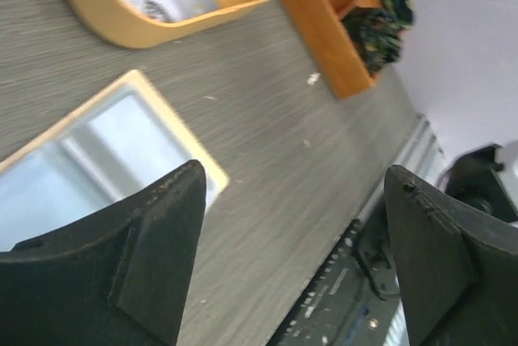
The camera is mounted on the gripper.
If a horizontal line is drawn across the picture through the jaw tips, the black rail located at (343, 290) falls below it.
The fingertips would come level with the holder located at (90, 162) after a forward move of 0.047 m.
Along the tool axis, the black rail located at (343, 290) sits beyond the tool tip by 0.041 m.
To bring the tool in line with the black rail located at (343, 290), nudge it right.
